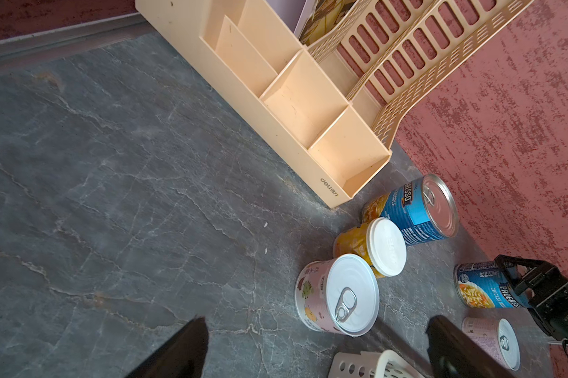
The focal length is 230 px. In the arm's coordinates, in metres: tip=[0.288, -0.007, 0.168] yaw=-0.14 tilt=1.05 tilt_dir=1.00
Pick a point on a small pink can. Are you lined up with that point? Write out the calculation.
Small pink can: pixel (336, 287)
Spot straight below the gripper: (215, 319)
Offset right in the picture ≈ 0.096 m
Offset up in the picture ≈ 0.028 m
Picture right, in the arm's axes = (cos(yaw), sin(yaw)) = (cos(-0.14), sin(-0.14)) = (0.990, -0.140)
Picture up, in the arm's axes = (-sin(yaw), cos(yaw)) = (0.140, 0.990)
Move = offset right * picture right + offset up * picture up = 0.096 * (0.990, -0.140) + 0.028 * (0.140, 0.990) = (0.099, 0.014) m
Goal = tip + move = (0.288, -0.007) + (0.099, 0.014) = (0.387, 0.007) m
Distance to move = sqrt(0.099^2 + 0.014^2) = 0.100 m
Lined up (within 0.02 m)? 0.100 >= 0.02, so no
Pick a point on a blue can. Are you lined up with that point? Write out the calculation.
Blue can: pixel (420, 206)
Spot straight below the gripper: (215, 319)
Offset right in the picture ≈ 0.199 m
Offset up in the picture ≈ 0.120 m
Picture right, in the arm's axes = (cos(yaw), sin(yaw)) = (cos(-0.14), sin(-0.14)) = (0.990, -0.140)
Picture up, in the arm's axes = (-sin(yaw), cos(yaw)) = (0.140, 0.990)
Move = offset right * picture right + offset up * picture up = 0.199 * (0.990, -0.140) + 0.120 * (0.140, 0.990) = (0.214, 0.091) m
Goal = tip + move = (0.288, -0.007) + (0.214, 0.091) = (0.502, 0.084) m
Distance to move = sqrt(0.214^2 + 0.091^2) = 0.233 m
Lined up (within 0.02 m)? 0.233 >= 0.02, so no
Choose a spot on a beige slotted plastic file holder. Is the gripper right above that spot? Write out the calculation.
Beige slotted plastic file holder: pixel (293, 89)
Spot straight below the gripper: (215, 319)
Offset right in the picture ≈ 0.039 m
Offset up in the picture ≈ 0.258 m
Picture right, in the arm's axes = (cos(yaw), sin(yaw)) = (cos(-0.14), sin(-0.14)) = (0.990, -0.140)
Picture up, in the arm's axes = (-sin(yaw), cos(yaw)) = (0.140, 0.990)
Move = offset right * picture right + offset up * picture up = 0.039 * (0.990, -0.140) + 0.258 * (0.140, 0.990) = (0.075, 0.250) m
Goal = tip + move = (0.288, -0.007) + (0.075, 0.250) = (0.363, 0.243) m
Distance to move = sqrt(0.075^2 + 0.250^2) = 0.261 m
Lined up (within 0.02 m)? 0.261 >= 0.02, so no
